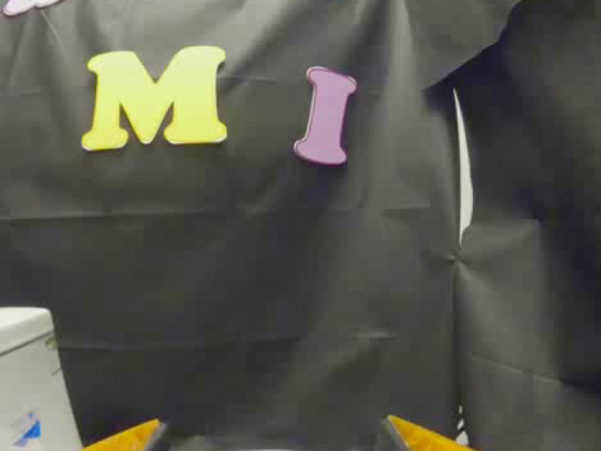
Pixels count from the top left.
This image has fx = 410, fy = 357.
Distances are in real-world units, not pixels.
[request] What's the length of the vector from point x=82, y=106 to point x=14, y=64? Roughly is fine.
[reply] ~32 cm.
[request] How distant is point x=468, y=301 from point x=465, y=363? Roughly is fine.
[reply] ~19 cm.
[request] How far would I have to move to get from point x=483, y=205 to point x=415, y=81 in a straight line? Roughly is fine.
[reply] ~44 cm.
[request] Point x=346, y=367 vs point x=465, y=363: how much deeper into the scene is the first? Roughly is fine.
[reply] ~17 cm.
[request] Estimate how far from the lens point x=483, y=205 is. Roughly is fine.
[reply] ~96 cm.
